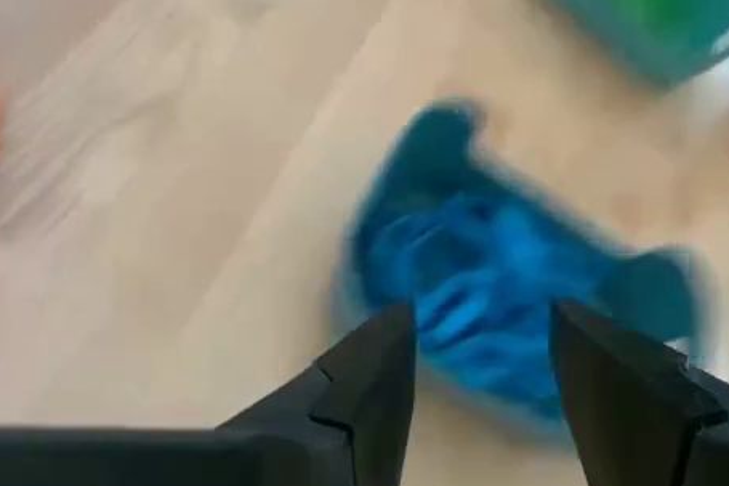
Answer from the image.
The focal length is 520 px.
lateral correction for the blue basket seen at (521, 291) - Right.
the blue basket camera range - 8.6 in.
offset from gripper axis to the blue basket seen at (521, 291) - Right by 1.0 in and down by 1.6 in.
